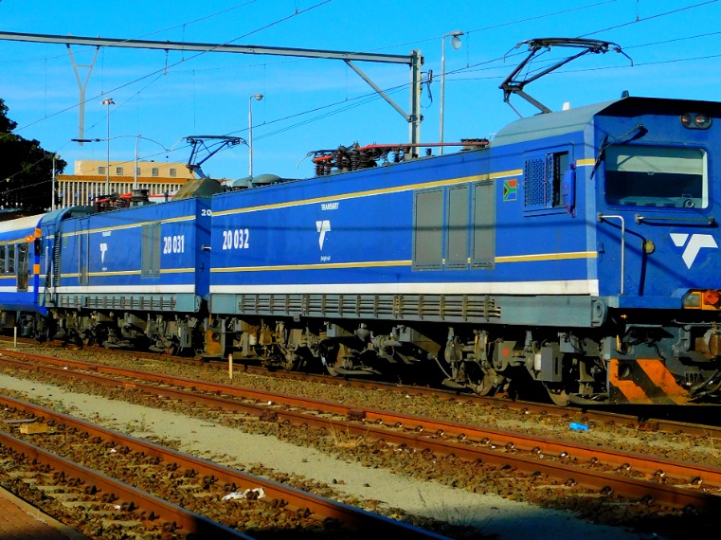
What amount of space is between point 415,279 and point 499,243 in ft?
7.56

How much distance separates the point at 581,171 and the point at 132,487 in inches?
261

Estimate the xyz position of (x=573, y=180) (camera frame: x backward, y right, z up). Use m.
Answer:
(-13.45, 2.53, 1.06)

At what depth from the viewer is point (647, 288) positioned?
13317mm

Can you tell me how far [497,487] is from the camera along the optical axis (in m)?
9.87

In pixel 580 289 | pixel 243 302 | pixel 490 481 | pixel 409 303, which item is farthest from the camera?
pixel 243 302

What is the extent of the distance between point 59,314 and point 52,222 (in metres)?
2.68

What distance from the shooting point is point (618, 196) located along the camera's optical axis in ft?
43.6

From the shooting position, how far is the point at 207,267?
949 inches

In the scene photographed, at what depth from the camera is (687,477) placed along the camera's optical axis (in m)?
9.96

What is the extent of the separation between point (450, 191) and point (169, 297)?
10.7m

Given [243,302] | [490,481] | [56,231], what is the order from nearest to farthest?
[490,481] → [243,302] → [56,231]

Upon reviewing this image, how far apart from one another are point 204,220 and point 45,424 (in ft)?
33.1

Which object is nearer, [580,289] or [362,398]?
[580,289]

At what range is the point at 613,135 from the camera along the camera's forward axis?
43.7 ft

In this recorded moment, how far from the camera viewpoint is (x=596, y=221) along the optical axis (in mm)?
13159

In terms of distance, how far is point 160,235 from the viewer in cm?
2583

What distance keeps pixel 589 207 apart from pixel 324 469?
4.60 m

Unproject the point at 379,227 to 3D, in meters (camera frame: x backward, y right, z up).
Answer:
(-17.85, 0.30, 0.67)

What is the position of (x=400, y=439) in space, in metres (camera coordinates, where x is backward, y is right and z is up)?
(-12.15, 0.43, -1.82)

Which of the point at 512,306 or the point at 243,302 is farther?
the point at 243,302

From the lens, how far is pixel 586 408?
15167 mm

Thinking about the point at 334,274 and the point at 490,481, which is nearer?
the point at 490,481
